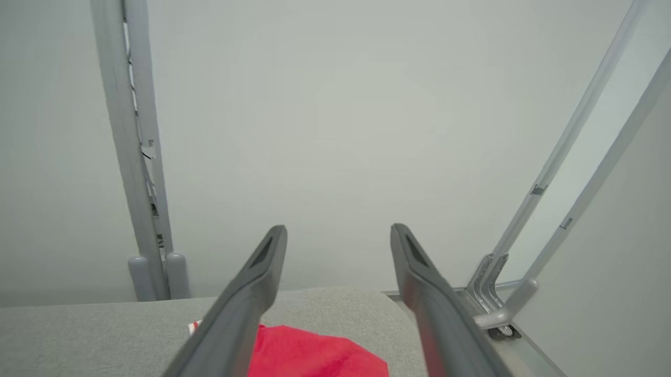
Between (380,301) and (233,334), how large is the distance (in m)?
0.38

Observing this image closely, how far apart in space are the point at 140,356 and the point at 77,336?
0.08 m

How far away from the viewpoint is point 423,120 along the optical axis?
0.46m

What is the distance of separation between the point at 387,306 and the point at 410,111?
1.077 feet

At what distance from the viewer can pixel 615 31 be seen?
1.456ft

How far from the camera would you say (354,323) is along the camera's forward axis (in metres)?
0.36

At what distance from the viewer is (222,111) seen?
39.5cm

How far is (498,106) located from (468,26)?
0.15 m

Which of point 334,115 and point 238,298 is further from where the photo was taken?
point 334,115

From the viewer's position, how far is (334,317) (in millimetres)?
359

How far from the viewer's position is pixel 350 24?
0.36 m

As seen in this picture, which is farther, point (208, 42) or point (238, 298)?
point (208, 42)

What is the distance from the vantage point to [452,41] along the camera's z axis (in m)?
0.40

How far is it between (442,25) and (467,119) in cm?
16.4

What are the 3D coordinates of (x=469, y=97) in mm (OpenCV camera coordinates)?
(239, -197, 453)

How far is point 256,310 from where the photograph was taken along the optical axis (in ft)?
0.26

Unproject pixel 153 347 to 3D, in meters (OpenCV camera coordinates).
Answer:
(-0.195, 0.150, 0.271)

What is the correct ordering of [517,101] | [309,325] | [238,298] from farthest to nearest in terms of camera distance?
[517,101], [309,325], [238,298]

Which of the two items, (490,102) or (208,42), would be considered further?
(490,102)

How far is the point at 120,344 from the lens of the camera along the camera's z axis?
266mm

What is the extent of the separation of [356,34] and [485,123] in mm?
292

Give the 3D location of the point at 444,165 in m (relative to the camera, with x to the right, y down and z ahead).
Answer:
(0.219, -0.088, 0.516)

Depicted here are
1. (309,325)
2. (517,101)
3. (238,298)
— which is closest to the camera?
(238,298)
